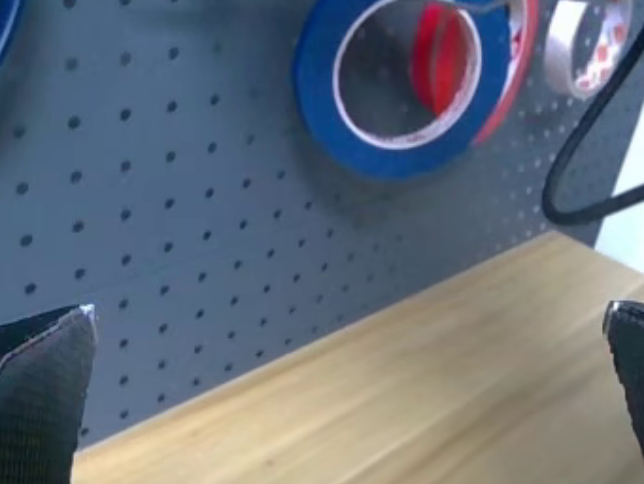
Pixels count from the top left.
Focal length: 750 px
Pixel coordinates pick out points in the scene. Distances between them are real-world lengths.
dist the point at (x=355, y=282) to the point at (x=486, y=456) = 156 millimeters.
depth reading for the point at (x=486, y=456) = 423 millimeters.
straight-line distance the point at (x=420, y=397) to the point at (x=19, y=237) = 258 millimeters.
